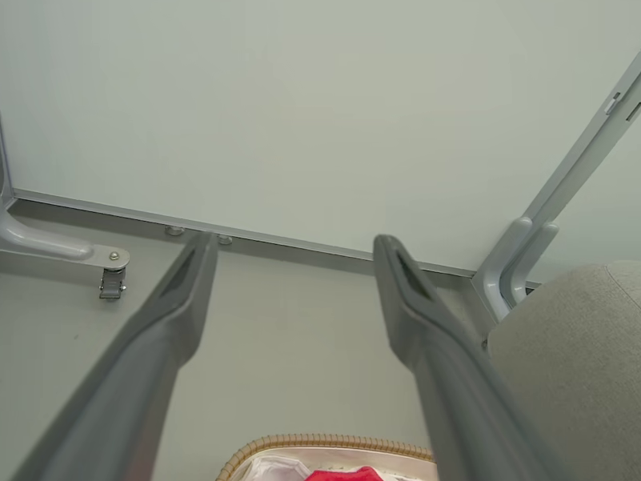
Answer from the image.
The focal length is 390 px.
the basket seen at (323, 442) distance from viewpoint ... 16.9 inches
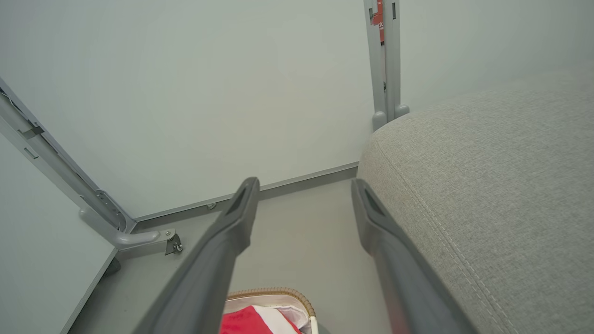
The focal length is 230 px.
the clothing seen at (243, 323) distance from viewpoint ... 16.1 inches
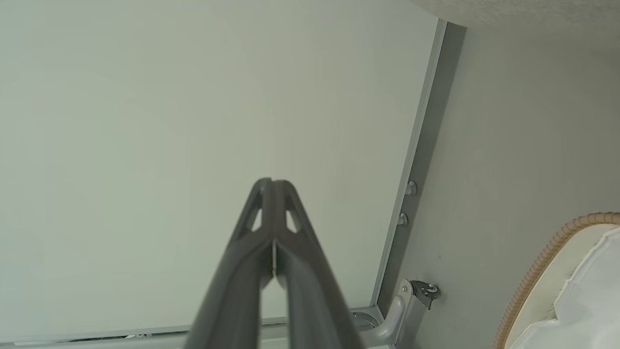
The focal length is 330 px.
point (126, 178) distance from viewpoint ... 27.0 inches
